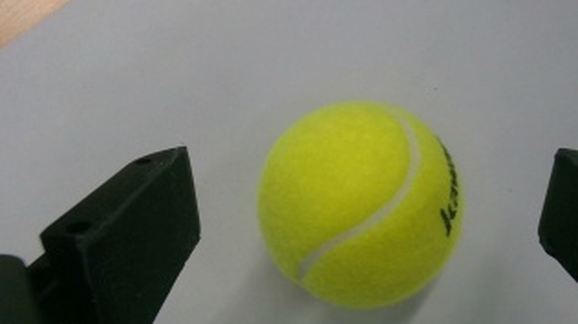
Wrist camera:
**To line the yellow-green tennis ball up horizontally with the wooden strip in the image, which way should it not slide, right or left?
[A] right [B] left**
[A]

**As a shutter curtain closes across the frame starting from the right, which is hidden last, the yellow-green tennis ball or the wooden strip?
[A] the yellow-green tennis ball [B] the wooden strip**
[B]

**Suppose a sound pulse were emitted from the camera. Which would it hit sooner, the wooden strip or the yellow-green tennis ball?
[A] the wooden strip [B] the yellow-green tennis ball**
[B]

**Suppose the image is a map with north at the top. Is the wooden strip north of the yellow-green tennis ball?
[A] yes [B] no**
[A]

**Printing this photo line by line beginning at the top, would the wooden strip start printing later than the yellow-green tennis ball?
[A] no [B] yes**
[A]

